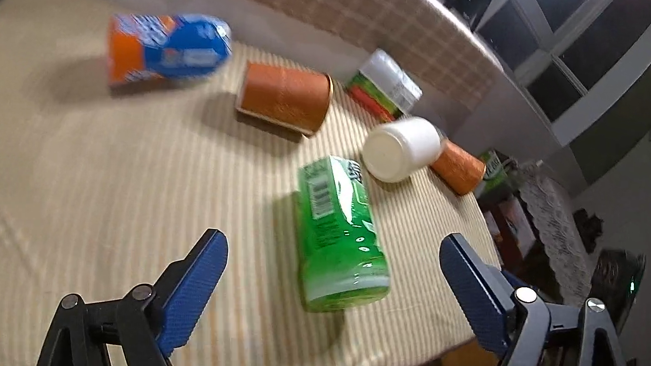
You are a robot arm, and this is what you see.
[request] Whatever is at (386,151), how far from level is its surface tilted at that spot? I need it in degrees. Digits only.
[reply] 89
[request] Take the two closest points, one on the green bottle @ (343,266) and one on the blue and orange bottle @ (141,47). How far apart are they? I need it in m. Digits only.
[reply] 0.130
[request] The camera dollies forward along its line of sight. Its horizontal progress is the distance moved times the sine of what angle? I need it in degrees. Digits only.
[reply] 47
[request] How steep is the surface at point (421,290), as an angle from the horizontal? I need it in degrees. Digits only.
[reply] 0
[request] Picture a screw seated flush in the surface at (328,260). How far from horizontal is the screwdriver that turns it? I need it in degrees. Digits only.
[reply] 37
